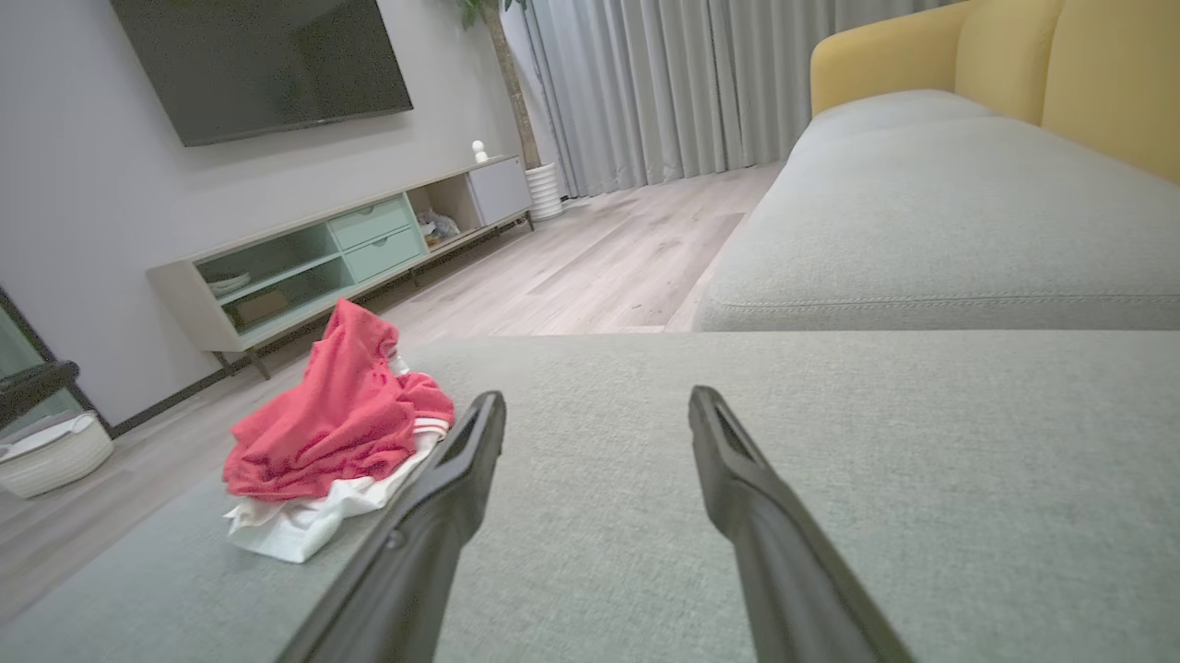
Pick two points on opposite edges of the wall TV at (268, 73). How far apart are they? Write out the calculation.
Physical size ≈ 118.7 cm
Endpoints: (146, 73), (401, 73)
Apparent size = 401 - 146 = 255 px
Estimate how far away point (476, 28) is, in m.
3.038
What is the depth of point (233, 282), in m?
1.782
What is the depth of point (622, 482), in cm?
24.2
